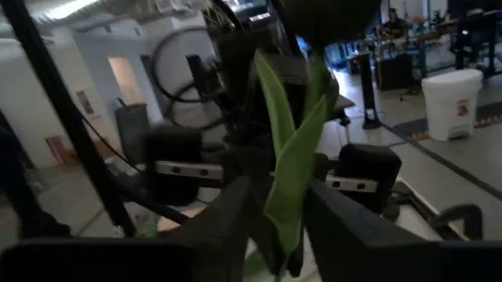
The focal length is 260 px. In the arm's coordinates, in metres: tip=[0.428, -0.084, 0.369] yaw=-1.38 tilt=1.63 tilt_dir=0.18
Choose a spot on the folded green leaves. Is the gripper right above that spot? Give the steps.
Folded green leaves: pixel (289, 195)
Spot straight below the gripper: (289, 233)
Gap right in the picture ≈ 0.003 m
Gap up in the picture ≈ -0.010 m (as if seen from straight overhead; perspective puts the point's pixel above the landing spot)
Picture right, in the arm's axes = (cos(yaw), sin(yaw)) = (cos(-1.38), sin(-1.38)) = (0.190, -0.982)
Picture up, in the arm's axes = (-sin(yaw), cos(yaw)) = (0.982, 0.190)
Move = gap right × picture right + gap up × picture up = 0.003 × (0.190, -0.982) + (-0.010) × (0.982, 0.190) = (-0.009, -0.005) m
Goal = tip + move = (0.428, -0.084) + (-0.009, -0.005) = (0.419, -0.089) m
Length of the move = √((-0.009)² + (-0.005)²) = 0.010 m
Lined up (within 0.02 m)? 0.010 < 0.02, so yes
